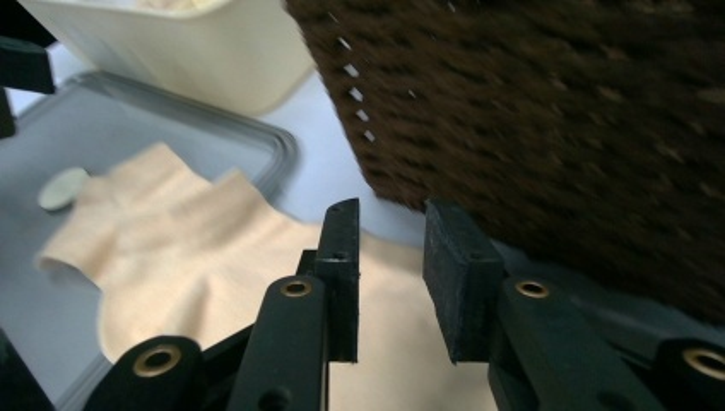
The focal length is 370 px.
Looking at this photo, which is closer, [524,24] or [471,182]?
[524,24]

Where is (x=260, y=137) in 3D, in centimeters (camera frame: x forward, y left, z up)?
(23.8, 6.5, 4.3)

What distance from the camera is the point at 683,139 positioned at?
81 mm

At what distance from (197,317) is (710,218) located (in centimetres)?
17.6

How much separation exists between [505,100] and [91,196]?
9.56 inches

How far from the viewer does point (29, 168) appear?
0.941 ft

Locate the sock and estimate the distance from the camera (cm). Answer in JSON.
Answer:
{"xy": [197, 238], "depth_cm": 18.9}

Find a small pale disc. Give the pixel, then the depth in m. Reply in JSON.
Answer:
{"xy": [60, 187], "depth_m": 0.252}

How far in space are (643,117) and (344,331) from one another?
0.081 meters

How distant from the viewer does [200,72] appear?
0.786 feet

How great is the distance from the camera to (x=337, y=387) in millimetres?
140

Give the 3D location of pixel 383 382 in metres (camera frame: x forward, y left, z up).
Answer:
(0.137, -0.008, -0.066)

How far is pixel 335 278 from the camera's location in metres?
0.074

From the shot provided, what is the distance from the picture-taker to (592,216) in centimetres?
11.7

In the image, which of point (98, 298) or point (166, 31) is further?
point (166, 31)

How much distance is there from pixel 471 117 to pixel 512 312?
67 mm

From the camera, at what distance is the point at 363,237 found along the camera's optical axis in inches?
7.00

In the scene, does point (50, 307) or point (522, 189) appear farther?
point (50, 307)

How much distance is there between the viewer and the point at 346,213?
94mm
